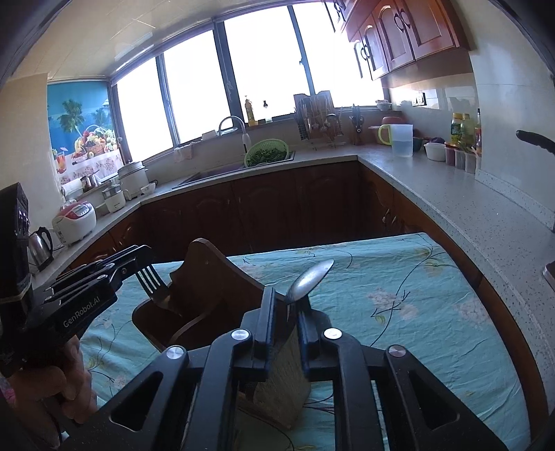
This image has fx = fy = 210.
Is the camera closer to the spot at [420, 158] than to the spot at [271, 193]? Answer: Yes.
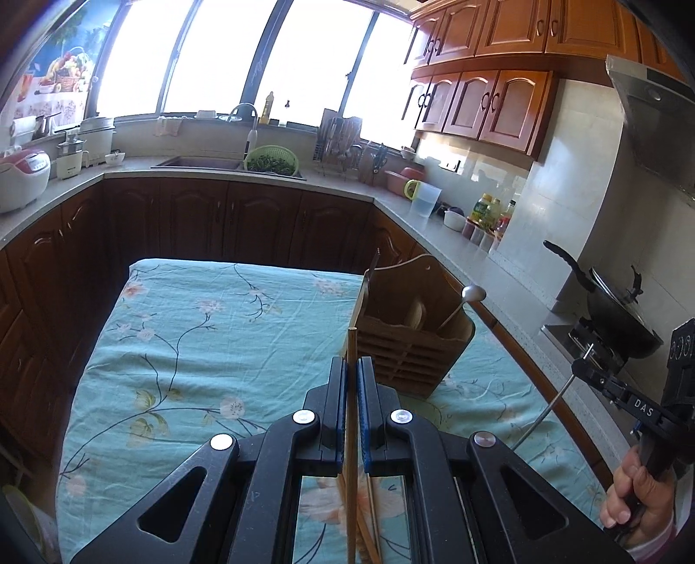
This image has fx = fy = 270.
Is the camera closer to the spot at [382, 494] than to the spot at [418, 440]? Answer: No.
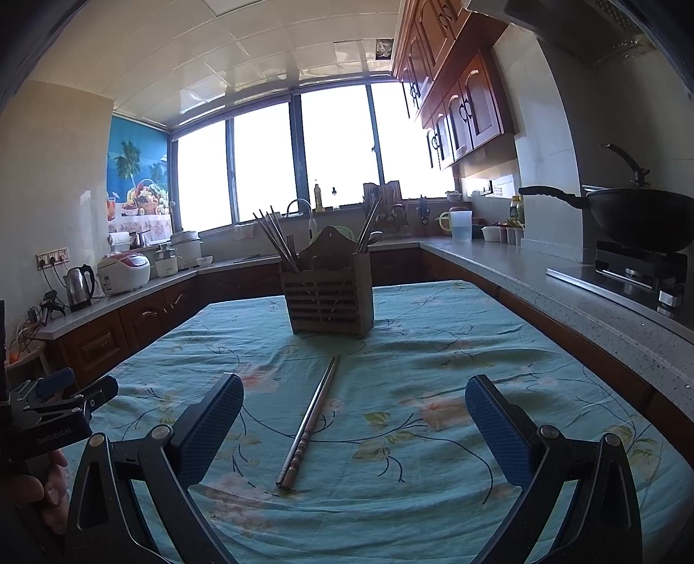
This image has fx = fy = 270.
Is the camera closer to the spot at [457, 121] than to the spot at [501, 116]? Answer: No.
